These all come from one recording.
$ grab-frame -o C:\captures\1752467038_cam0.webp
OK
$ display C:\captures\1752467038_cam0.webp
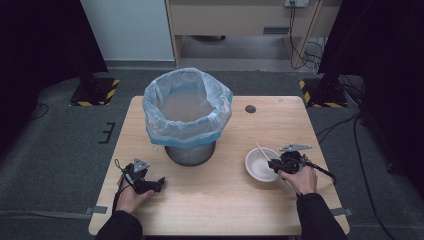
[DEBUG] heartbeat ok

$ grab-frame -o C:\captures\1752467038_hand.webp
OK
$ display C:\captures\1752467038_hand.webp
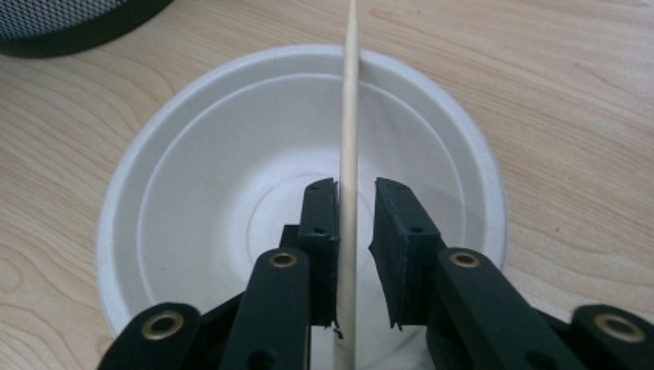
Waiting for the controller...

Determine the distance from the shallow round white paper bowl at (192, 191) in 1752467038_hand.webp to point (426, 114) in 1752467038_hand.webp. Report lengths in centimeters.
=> ~10 cm
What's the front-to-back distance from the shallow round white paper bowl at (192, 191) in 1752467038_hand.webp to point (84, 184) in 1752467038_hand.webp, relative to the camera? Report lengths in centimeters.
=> ~4 cm
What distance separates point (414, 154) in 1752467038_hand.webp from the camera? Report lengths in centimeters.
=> ~14 cm
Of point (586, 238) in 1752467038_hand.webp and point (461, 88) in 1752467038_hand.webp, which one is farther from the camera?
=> Point (461, 88) in 1752467038_hand.webp
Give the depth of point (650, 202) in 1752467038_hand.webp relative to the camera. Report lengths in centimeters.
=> ~14 cm
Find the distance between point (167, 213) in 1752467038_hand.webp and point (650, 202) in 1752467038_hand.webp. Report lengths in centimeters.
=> ~20 cm
